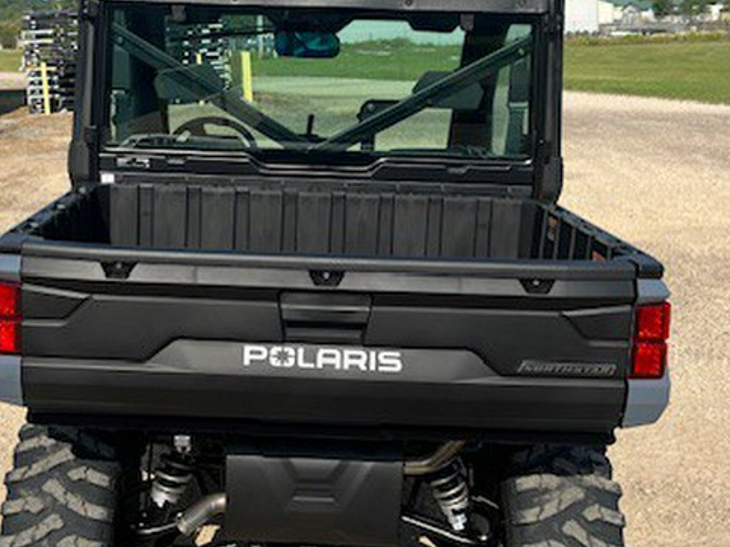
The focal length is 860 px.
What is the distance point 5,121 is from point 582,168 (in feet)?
48.0

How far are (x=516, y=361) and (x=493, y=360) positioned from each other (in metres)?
0.06

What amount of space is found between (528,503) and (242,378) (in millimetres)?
1035

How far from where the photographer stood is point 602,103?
86.4ft

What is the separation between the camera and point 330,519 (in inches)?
105

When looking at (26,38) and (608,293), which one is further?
(26,38)

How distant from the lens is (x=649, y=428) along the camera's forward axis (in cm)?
504

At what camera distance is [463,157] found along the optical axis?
146 inches

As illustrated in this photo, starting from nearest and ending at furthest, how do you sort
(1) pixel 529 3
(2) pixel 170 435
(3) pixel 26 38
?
(2) pixel 170 435, (1) pixel 529 3, (3) pixel 26 38

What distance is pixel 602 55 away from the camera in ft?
182

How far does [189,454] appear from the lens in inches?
114

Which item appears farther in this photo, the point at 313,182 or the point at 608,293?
the point at 313,182

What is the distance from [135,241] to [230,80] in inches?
32.6

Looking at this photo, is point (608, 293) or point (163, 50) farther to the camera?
point (163, 50)

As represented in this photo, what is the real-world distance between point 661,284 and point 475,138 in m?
1.43

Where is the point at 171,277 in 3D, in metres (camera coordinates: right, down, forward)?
(-0.53, 0.01, 2.32)

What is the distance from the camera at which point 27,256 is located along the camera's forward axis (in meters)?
2.29

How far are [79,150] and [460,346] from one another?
1964 millimetres

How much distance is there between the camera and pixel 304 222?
3.70 meters

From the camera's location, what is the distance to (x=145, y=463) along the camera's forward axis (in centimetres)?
356

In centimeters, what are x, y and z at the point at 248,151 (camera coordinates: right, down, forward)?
(-50, -53, 368)

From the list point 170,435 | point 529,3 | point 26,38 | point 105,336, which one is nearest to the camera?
point 105,336

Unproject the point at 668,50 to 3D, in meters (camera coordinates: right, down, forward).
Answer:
(19.19, -14.27, 56.01)
